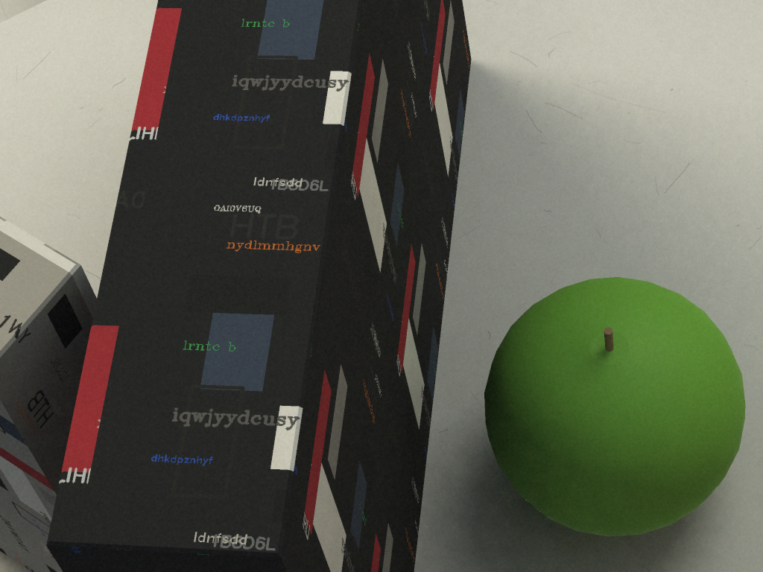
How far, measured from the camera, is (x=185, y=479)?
501 mm

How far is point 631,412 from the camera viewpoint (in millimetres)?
633

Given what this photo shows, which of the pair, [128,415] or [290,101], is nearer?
[128,415]

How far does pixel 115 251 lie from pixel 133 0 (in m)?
0.31

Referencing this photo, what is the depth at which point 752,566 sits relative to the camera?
67.8 centimetres

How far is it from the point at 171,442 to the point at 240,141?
8.6 centimetres

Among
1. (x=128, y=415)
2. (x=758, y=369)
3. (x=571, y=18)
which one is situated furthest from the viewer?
(x=571, y=18)

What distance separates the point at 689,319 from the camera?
0.65m

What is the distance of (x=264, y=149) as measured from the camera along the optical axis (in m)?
0.55

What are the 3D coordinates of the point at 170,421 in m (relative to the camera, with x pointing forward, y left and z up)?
(0.510, 0.050, -0.032)

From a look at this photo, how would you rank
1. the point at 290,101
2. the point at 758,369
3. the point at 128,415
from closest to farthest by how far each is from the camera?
1. the point at 128,415
2. the point at 290,101
3. the point at 758,369

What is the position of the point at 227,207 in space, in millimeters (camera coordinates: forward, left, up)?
(539, 38, 20)

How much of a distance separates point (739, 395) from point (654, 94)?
0.16 m

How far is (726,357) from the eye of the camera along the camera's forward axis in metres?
0.65

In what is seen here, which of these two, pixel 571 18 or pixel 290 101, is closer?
pixel 290 101

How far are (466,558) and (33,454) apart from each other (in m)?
0.18

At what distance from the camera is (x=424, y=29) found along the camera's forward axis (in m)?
0.68

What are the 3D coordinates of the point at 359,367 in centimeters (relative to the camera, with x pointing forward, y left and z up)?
(58.1, 0.6, -2.2)

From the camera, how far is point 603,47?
788 millimetres

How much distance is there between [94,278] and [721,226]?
0.22 meters

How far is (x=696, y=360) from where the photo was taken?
2.105 ft

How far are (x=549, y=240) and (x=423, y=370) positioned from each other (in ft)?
0.26
